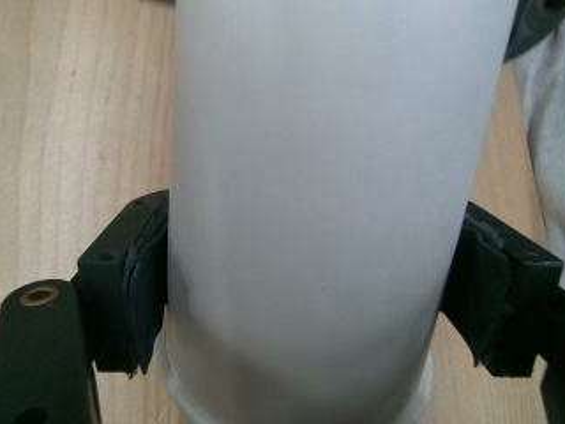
Q: Is it point <80, 80> or the cup at <325, 177> that's farther from the camera? Return JSON.
A: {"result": "point <80, 80>"}
Q: How far from the camera would you say point <161, 151> is (inches)? Return JSON.
A: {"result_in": 6.1}
Q: What depth would a depth sensor at the camera report for point <373, 253> (inches)? Return JSON.
A: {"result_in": 2.5}
Q: Report the depth value at point <166, 20>. Measure in inches. Return JSON.
A: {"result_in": 6.7}
Q: Checking: how far is the cup at <325, 177> from point <161, 151> (inches)? Return JSON.
A: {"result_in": 4.5}
Q: Need depth of point <27, 302> from the camera. Measure in inches. Return JSON.
A: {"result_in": 2.4}
